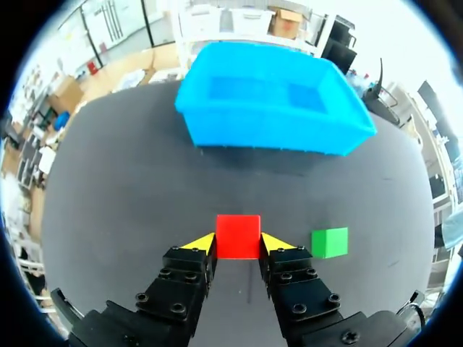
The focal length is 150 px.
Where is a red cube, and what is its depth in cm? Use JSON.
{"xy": [238, 236], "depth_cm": 11.0}
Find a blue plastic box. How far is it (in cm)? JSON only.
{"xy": [268, 134], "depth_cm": 15.8}
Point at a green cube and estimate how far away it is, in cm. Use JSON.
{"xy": [330, 243], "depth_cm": 11.9}
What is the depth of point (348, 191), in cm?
17.2
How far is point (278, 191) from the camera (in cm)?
16.7
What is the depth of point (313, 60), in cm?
18.1
